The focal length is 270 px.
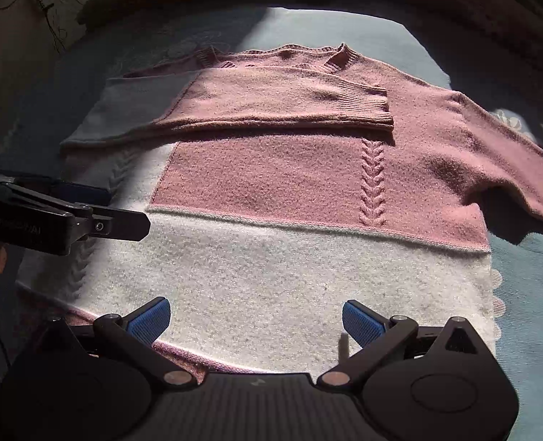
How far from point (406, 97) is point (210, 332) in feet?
1.019

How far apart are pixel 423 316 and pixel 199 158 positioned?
0.216 m

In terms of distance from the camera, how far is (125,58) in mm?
397

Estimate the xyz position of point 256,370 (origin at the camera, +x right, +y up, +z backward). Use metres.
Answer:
(-0.008, -0.090, -0.144)

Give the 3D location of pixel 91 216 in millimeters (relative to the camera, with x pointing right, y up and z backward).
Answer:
(-97, 4, -123)

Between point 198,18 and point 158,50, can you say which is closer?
point 158,50

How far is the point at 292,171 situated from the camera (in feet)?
0.703

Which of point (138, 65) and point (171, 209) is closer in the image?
point (171, 209)

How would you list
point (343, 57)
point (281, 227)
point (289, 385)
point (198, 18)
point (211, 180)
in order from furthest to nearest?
point (198, 18) → point (343, 57) → point (211, 180) → point (281, 227) → point (289, 385)

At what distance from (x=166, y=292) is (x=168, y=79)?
0.275m

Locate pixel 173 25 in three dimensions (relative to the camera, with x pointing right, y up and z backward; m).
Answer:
(-0.210, 0.445, -0.456)

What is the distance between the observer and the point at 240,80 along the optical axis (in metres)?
0.272

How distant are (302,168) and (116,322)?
0.580ft

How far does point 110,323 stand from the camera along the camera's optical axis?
7.6 cm

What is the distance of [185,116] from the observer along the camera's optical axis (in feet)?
0.798

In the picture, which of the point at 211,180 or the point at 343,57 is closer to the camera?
the point at 211,180

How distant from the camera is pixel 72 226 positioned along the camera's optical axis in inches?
3.86

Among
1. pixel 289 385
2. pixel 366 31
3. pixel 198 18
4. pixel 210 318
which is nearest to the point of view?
pixel 289 385

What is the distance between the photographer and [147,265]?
0.182 metres

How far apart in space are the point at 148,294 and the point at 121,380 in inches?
5.36

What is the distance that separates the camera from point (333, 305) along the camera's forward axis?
16.2 cm

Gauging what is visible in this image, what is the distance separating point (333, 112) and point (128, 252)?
8.64 inches

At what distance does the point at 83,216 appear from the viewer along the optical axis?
0.118 meters
